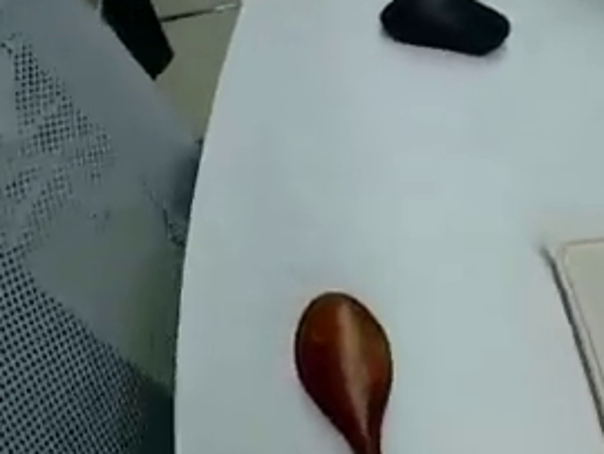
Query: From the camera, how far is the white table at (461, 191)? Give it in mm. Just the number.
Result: 246
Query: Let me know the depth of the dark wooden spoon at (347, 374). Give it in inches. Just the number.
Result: 7.1
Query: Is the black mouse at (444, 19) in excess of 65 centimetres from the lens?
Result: No.
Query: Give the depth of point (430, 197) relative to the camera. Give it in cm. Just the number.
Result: 24.6
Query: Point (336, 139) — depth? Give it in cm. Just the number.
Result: 28.4
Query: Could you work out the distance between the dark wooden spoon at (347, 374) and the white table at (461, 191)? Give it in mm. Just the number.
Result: 123
